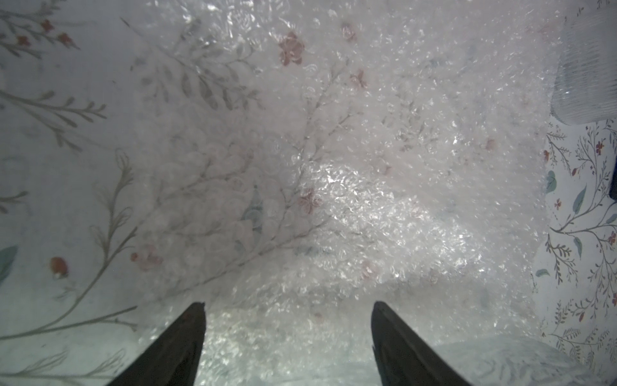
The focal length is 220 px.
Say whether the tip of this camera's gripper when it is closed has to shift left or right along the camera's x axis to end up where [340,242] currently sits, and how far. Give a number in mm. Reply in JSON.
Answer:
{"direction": "right", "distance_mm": 27}

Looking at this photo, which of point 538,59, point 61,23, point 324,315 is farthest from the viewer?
point 538,59

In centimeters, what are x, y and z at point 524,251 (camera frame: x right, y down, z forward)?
(19.2, 4.7, 18.0)

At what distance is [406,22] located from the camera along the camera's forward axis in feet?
0.444

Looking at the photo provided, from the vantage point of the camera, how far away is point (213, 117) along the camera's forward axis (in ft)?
0.351

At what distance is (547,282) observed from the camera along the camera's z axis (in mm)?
191

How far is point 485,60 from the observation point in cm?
15.6

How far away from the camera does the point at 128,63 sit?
95 mm

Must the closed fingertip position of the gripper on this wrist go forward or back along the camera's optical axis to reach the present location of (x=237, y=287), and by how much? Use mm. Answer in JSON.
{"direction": "forward", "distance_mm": 18}

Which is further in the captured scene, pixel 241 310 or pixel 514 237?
pixel 514 237

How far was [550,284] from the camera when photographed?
0.631ft

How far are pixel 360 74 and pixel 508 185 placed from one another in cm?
15.0

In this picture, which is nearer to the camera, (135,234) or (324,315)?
(135,234)

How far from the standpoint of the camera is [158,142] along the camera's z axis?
3.96 inches

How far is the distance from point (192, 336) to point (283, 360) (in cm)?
6.4

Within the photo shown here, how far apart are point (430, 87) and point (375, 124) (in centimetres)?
4.9

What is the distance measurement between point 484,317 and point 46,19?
0.307 m

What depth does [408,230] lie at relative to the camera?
144 millimetres

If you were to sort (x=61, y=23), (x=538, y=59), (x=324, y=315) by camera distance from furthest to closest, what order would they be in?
(x=538, y=59)
(x=324, y=315)
(x=61, y=23)

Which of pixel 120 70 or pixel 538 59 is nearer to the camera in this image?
pixel 120 70

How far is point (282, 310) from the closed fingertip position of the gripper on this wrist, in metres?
0.030

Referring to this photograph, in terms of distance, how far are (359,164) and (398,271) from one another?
0.241ft

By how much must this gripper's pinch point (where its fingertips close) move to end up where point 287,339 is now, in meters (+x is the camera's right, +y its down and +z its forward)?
(-0.004, 0.029, 0.028)

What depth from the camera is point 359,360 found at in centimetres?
13.7

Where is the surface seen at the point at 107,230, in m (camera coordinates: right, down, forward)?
(-0.084, 0.017, 0.096)

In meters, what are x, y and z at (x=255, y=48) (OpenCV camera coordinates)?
(-0.020, -0.069, 0.111)
